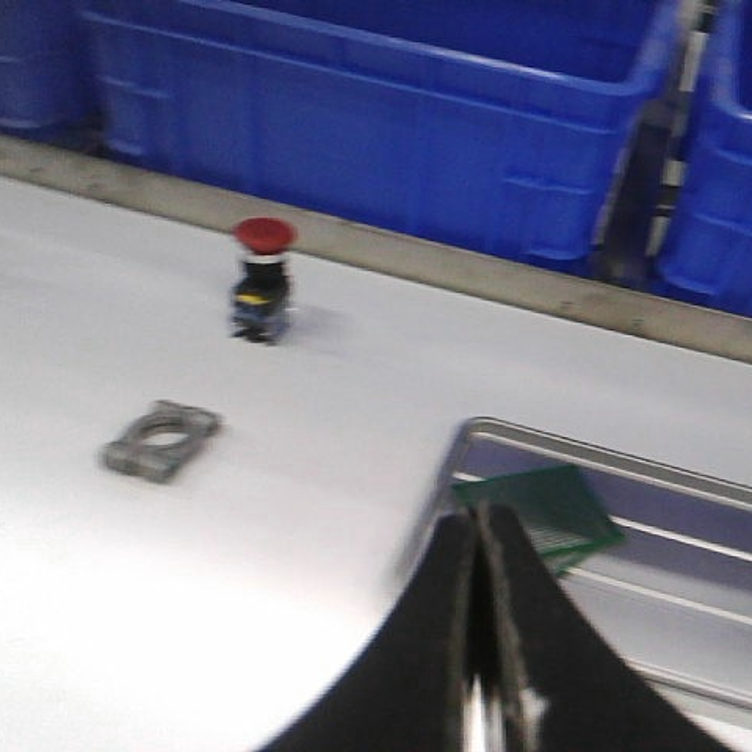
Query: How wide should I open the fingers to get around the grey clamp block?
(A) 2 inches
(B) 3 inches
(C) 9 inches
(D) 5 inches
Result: (A) 2 inches
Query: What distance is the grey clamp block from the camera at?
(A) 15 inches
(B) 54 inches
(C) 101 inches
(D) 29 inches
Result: (A) 15 inches
